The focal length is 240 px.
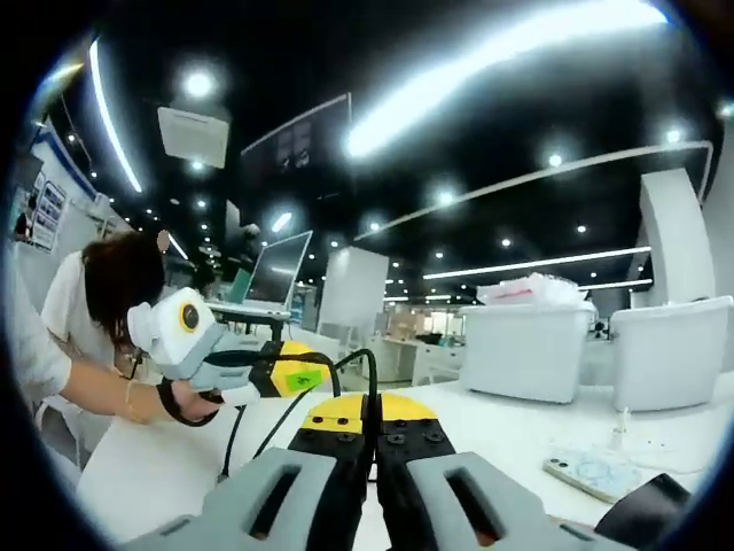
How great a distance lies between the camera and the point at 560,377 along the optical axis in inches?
18.21

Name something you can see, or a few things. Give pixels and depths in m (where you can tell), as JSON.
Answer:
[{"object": "cable", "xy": [372, 370]}, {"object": "phone", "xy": [590, 471]}, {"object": "laptop", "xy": [273, 273], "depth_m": 0.729}, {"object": "white table", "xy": [149, 476]}]

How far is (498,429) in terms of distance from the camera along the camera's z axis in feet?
1.171

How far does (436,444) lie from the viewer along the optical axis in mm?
62

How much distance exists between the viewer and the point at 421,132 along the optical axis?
2.333 meters

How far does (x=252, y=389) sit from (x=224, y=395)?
2.8 cm

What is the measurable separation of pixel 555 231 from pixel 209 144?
17.422 feet

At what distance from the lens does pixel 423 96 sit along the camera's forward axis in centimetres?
157.8

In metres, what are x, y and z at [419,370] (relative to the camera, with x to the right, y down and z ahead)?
(0.487, 1.172, 2.834)

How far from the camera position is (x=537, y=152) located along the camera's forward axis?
2.091 metres

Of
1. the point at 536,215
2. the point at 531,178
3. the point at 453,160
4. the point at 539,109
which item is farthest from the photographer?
the point at 536,215

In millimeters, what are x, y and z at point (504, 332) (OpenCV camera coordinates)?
(357, 162, 622)

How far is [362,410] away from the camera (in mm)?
84

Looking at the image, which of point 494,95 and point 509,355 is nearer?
point 509,355

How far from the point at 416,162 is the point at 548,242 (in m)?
3.066

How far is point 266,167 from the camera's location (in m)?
0.786

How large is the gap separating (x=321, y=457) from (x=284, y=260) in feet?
2.390

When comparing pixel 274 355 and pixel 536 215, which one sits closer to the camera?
pixel 274 355
